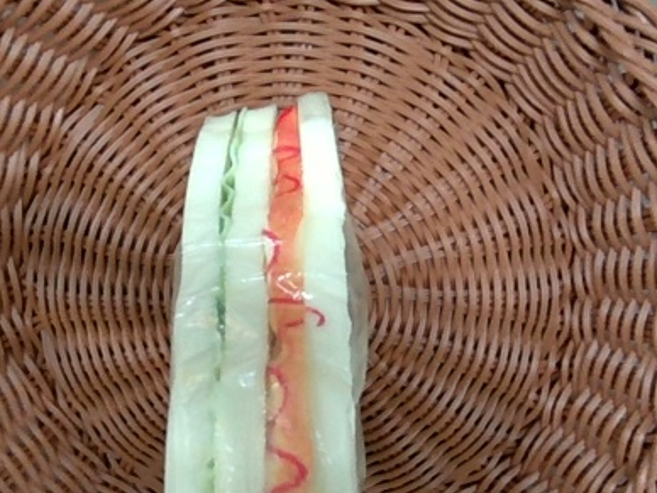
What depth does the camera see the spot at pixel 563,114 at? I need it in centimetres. 23.7
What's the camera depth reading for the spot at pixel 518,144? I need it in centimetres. 25.0
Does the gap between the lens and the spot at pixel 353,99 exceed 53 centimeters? No.
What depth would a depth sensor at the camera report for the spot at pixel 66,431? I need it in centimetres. 26.6
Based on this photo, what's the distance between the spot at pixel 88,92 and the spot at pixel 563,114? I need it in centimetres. 17.4
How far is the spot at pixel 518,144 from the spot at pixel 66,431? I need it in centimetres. 21.4
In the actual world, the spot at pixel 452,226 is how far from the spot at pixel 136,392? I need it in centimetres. 14.3
